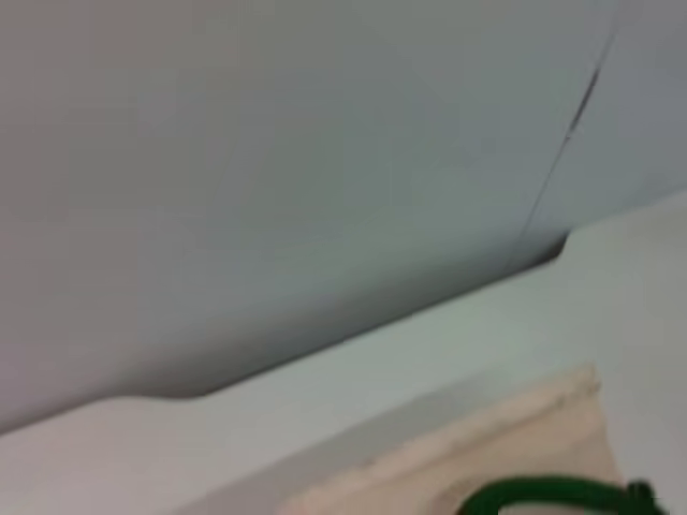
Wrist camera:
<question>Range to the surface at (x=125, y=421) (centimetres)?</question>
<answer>Around 36.9 cm.</answer>
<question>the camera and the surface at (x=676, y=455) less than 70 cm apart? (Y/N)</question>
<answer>Y.</answer>
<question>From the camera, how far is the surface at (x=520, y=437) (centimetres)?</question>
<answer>Around 32.2 cm.</answer>
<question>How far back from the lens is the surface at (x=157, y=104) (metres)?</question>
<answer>Around 0.270 m.</answer>
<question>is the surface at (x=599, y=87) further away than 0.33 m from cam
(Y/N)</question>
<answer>Y.</answer>
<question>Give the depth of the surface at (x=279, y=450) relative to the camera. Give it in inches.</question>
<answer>Around 14.6 in.</answer>
